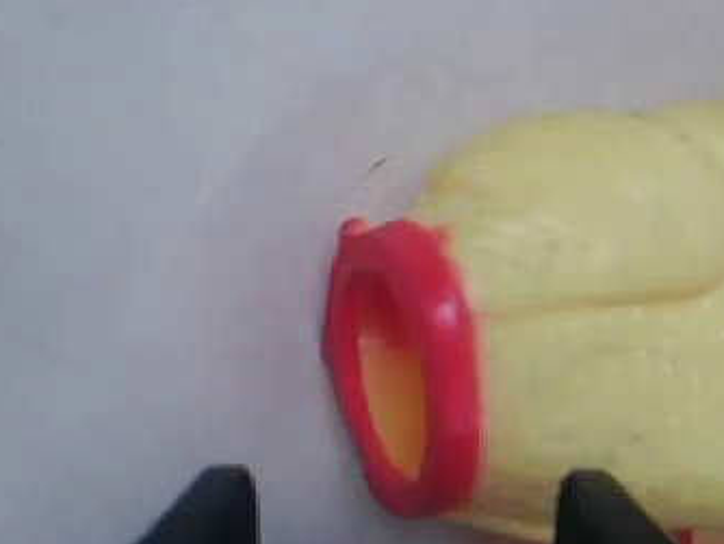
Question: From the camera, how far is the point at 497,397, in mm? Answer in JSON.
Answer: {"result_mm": 161}

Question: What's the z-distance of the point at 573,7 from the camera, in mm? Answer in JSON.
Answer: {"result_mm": 219}

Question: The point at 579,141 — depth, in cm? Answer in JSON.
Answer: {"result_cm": 17.3}

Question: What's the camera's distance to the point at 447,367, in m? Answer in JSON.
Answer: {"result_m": 0.159}

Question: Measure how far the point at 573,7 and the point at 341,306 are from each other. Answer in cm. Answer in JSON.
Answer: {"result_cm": 8.3}

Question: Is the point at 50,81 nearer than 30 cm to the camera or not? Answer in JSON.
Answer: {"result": true}

